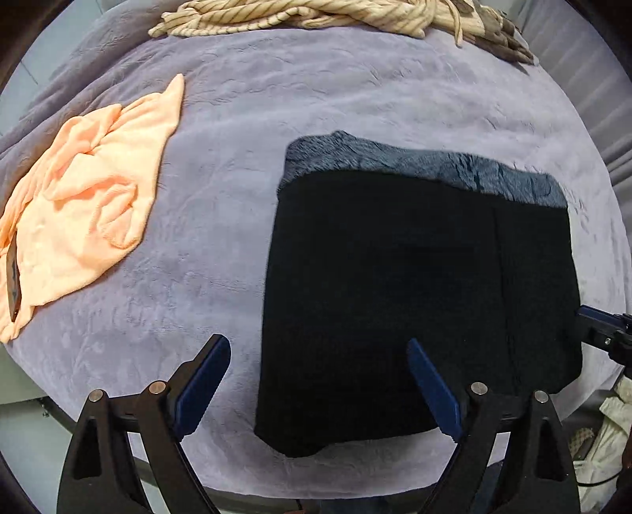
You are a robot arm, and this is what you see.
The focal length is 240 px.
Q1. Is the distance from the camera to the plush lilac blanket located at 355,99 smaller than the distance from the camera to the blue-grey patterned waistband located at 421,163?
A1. No

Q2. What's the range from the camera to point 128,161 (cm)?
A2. 18.0 centimeters

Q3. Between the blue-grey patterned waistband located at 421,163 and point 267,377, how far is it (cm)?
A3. 16.1 centimeters

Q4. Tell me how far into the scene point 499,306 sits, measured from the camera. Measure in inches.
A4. 4.9 inches

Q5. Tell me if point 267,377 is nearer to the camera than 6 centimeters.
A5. No

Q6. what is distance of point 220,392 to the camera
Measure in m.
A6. 0.155 meters

